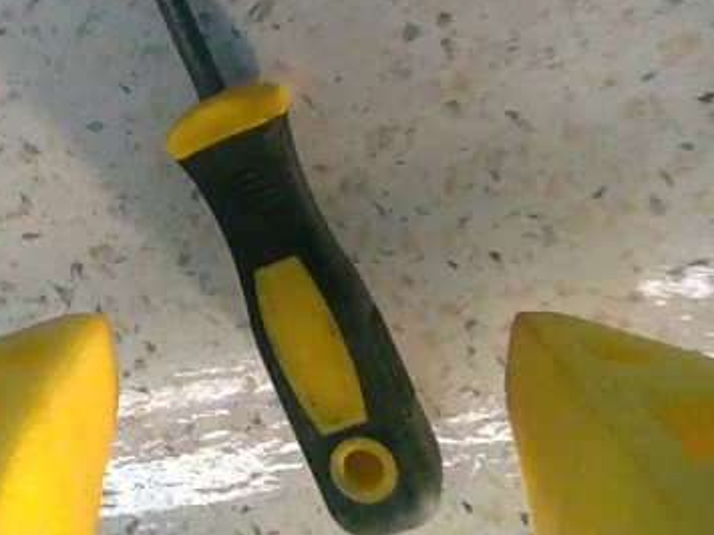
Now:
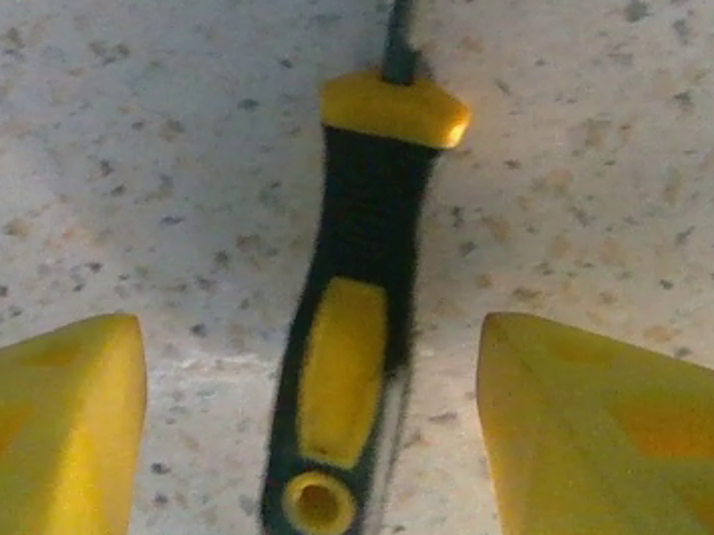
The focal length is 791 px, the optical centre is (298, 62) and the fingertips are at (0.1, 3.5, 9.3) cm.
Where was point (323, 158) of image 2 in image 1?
[163, 169]
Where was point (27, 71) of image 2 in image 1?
out of view
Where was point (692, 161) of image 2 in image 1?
[465, 157]
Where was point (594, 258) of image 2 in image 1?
[393, 245]
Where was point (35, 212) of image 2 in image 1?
out of view
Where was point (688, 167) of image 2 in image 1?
[462, 163]
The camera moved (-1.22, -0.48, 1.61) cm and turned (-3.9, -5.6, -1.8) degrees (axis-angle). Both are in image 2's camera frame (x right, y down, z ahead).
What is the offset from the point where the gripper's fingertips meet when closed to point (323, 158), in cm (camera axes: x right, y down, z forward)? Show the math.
Same point in image 1: (163, 169)
Lens distortion: small
Corrected for the turn = (163, 169) rotated by (3.9, 5.6, 1.8) degrees = (240, 111)
Shift in x = 240 - 323 = -83 px
Pixels from centre = 240 - 298 = -58 px
Depth = (focal length · move right - pixels from centre · move ahead) / shift = (791 · (-1.22) - (-58) · 1.61) / (-83) = (-965.02 - (-93.38)) / (-83) = -871.64 / (-83) = 10.5 cm
Right of the camera = (x - centre x) · depth / focal length = (323 - 298) · 10.5 / 791 = 0.3 cm
Down from the camera = (y - centre y) · depth / focal length = (158 - 62) · 10.5 / 791 = 1.3 cm
From the fingertips = (right, down, depth) - fingertips = (0.3, 1.3, 10.5) - (0.1, 3.5, 9.3) = (0.2, -2.2, 1.2) cm
Is that point where the fingertips would close? no
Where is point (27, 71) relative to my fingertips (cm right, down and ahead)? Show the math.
Same point in image 1: out of view, so can't triangulate
Estimated depth ≈ 11.0 cm
Right of the camera = (x - centre x) · depth / focal length = (27 - 298) · 11.0 / 791 = -3.8 cm
Down from the camera = (y - centre y) · depth / focal length = (71 - 62) · 11.0 / 791 = 0.1 cm
From the fingertips = (right, down, depth) - fingertips = (-3.8, 0.1, 11.0) - (0.1, 3.5, 9.3) = (-3.9, -3.4, 1.7) cm
Is that point where the fingertips would close? no
